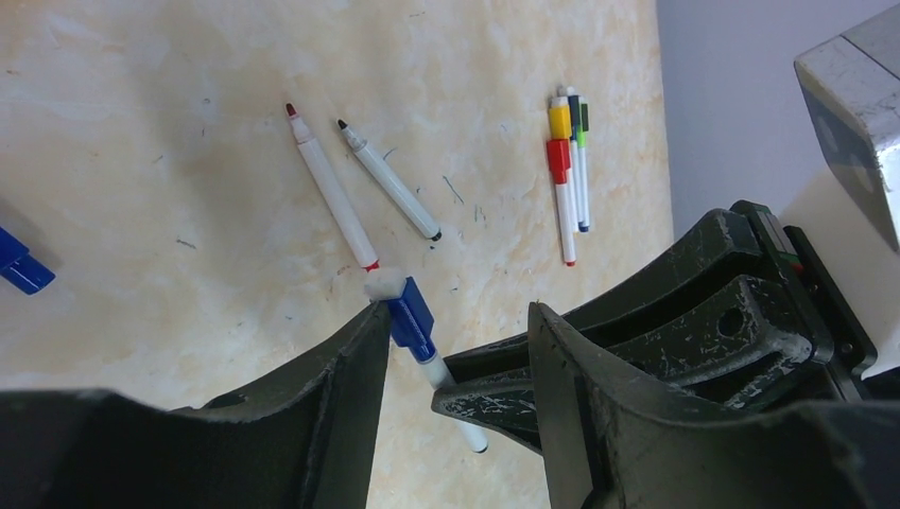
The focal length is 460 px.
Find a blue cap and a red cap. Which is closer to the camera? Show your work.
Blue cap: pixel (23, 270), depth ≈ 13.6 cm
Red cap: pixel (557, 145), depth ≈ 35.0 cm
Comparison: 13.6 < 35.0
Closer to the camera: blue cap
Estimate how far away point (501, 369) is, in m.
0.173
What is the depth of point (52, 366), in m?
0.149
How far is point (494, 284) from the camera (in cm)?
32.1
